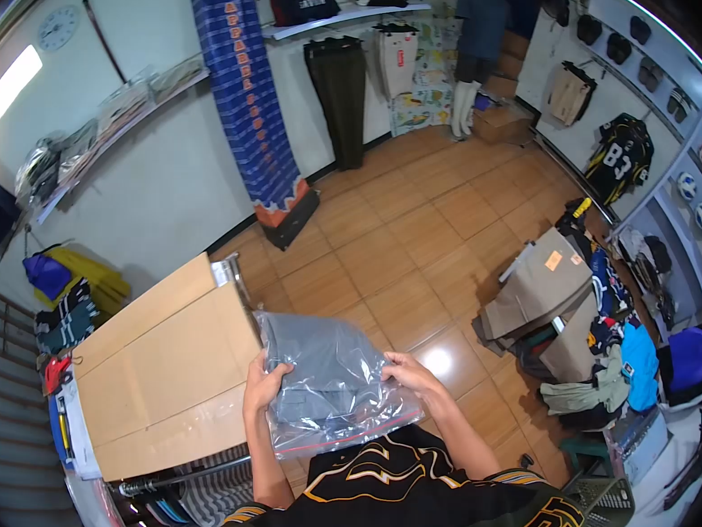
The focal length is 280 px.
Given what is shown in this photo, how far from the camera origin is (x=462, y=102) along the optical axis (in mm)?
1911

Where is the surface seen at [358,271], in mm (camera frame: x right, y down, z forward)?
(47, 50, 1701)

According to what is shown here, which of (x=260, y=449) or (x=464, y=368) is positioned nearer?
(x=260, y=449)

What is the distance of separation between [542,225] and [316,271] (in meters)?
1.734

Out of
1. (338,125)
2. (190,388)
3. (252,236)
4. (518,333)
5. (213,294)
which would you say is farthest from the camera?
(252,236)

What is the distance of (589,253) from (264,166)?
190.2 centimetres

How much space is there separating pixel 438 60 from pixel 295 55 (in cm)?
123.6

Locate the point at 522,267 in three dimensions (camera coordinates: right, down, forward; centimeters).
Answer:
(81.6, 1.6, 112.4)

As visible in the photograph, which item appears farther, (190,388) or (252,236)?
(252,236)

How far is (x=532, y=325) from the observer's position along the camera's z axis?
111.1cm

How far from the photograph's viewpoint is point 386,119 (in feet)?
6.732

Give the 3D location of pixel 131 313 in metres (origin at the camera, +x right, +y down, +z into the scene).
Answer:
(-0.657, 0.148, 0.623)

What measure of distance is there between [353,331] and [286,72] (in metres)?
1.628

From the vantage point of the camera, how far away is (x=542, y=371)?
46.71 inches

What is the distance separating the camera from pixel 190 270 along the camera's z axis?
67.9 cm

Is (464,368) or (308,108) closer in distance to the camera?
(464,368)

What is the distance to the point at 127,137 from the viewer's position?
100.9 cm

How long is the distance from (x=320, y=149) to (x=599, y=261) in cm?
195.8

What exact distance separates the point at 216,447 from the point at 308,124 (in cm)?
187.6

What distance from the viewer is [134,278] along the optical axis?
170.2 centimetres

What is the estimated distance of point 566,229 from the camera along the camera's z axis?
1183 mm

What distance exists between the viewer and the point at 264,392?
17.09 inches

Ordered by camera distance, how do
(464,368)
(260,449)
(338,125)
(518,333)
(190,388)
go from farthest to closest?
(338,125) → (464,368) → (518,333) → (190,388) → (260,449)
